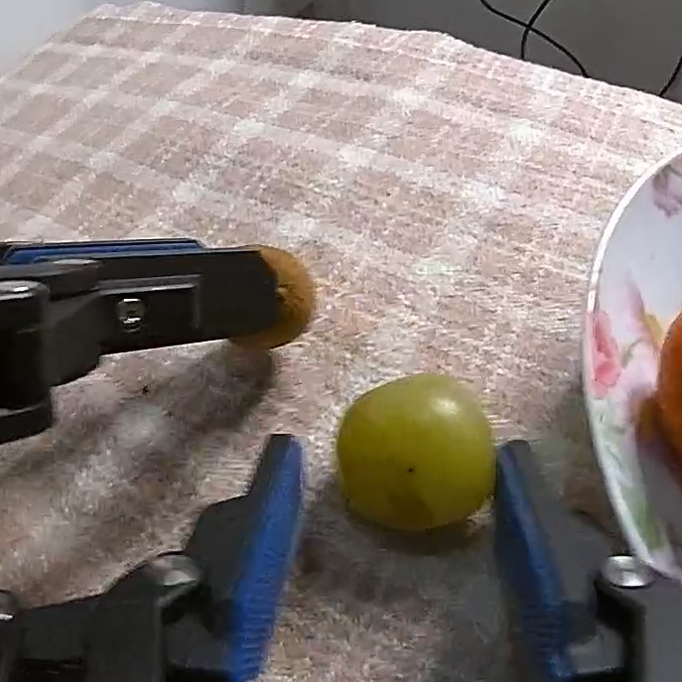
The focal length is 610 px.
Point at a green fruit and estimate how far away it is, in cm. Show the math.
Location: (415, 452)
Edges: (335, 456), (494, 450)
Size in the image = √((494 − 335)² + (456 − 450)²) = 159 px
Real size ≈ 3.1 cm
Distance from the camera = focal length × real size ÷ size in the image = 610 × 3.1 ÷ 159 = 11.9 cm
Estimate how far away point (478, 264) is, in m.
0.176
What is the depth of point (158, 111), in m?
0.241
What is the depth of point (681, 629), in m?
0.063
